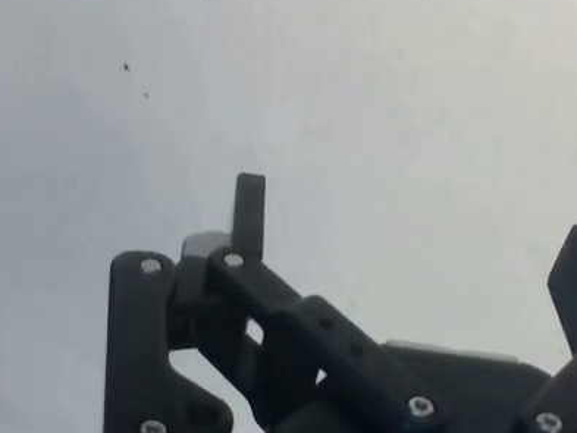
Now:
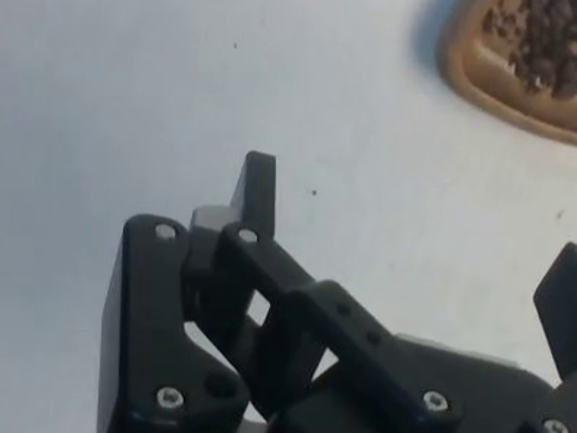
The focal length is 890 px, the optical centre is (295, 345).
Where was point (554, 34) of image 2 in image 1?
out of view
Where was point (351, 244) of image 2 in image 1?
[251, 44]
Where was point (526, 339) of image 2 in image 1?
[426, 125]
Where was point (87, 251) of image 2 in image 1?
[17, 78]
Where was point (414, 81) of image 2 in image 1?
out of view
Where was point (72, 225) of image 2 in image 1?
[0, 52]
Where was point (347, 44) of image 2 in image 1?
out of view
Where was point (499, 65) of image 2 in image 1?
out of view
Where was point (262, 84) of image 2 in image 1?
out of view
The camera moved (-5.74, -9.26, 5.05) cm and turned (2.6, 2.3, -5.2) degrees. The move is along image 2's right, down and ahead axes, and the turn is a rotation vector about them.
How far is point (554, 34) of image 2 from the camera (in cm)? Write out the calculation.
In image 1: out of view, so can't triangulate
Estimated depth ≈ 35.9 cm
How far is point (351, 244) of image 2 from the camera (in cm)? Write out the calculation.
In image 1: (251, 44)
Lens distortion: small
Corrected for the turn = (251, 44) rotated by (-2.6, -2.3, 5.2) degrees = (241, 83)
Shift in y = 83 - 244 = -161 px
Pixels from centre = 83 - 345 = -262 px
Depth = (focal length × move down - pixels from centre × move ahead) / shift = (890 × (-9.26) - (-262) × 5.05) / (-161) = (-8241.4 - (-1323.1)) / (-161) = -6918.3 / (-161) = 43.0 cm
